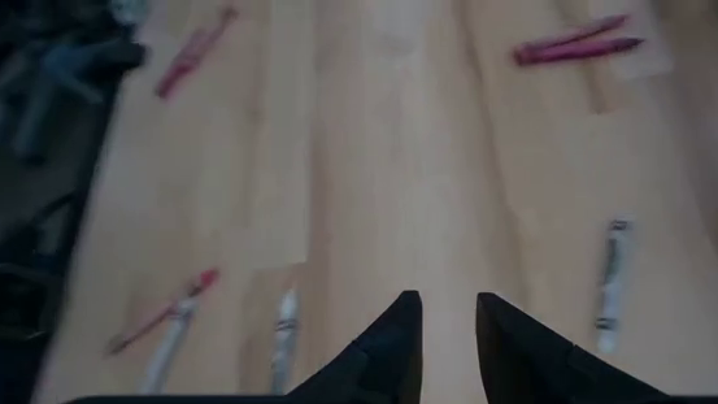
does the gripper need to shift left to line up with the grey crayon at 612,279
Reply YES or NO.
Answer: NO
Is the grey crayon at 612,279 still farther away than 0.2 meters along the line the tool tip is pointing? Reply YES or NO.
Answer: NO
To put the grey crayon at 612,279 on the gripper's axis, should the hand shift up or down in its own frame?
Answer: down
